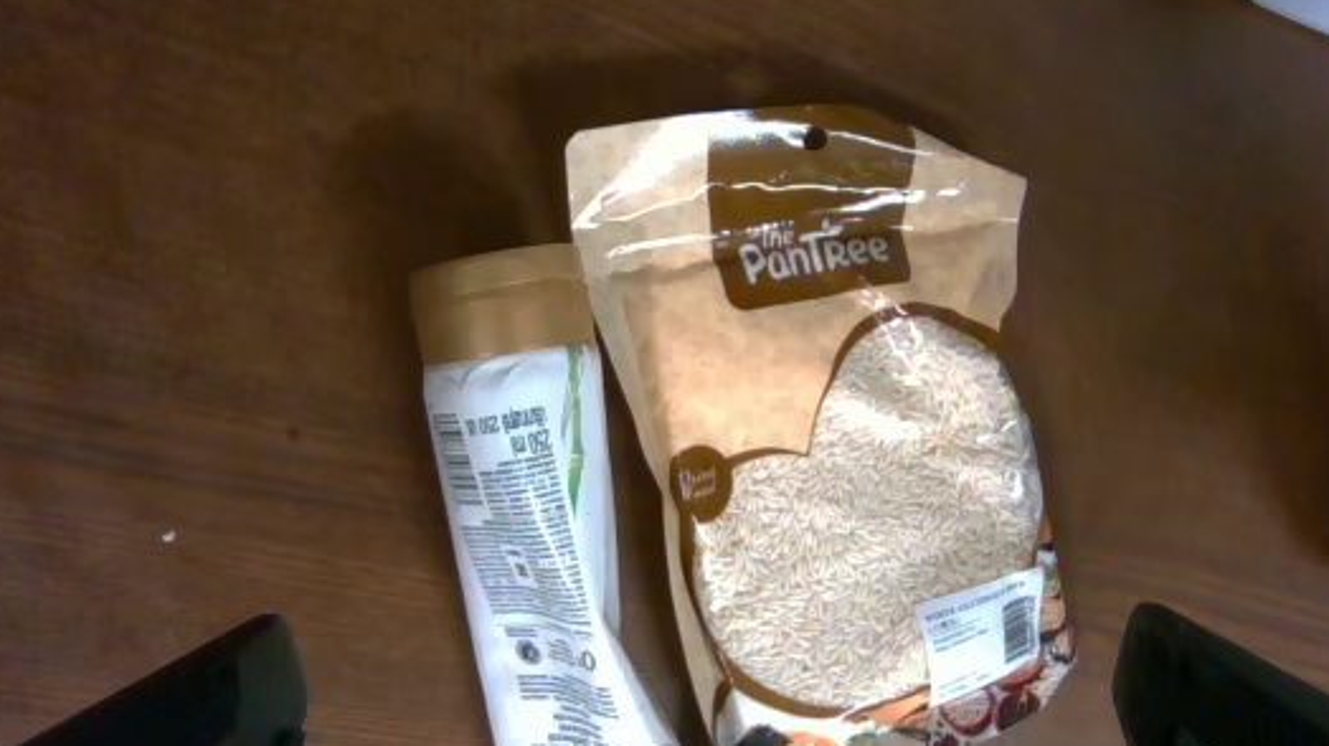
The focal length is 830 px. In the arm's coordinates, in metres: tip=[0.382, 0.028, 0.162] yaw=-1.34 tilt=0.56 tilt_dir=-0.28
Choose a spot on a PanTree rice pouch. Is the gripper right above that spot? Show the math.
PanTree rice pouch: at (795, 234)
Spot straight below the gripper: (570, 505)
Gap right in the picture ≈ 0.077 m
Gap up in the picture ≈ 0.082 m
Picture right, in the arm's axes = (cos(yaw), sin(yaw)) = (cos(-1.34), sin(-1.34)) = (0.229, -0.973)
Picture up, in the arm's axes = (-sin(yaw), cos(yaw)) = (0.973, 0.229)
Move = gap right × picture right + gap up × picture up = 0.077 × (0.229, -0.973) + 0.082 × (0.973, 0.229) = (0.097, -0.056) m
Goal = tip + move = (0.382, 0.028) + (0.097, -0.056) = (0.479, -0.028) m
Distance to move = √(0.097² + (-0.056)²) = 0.112 m
Lined up (within 0.02 m)? 0.112 ≥ 0.02, so no
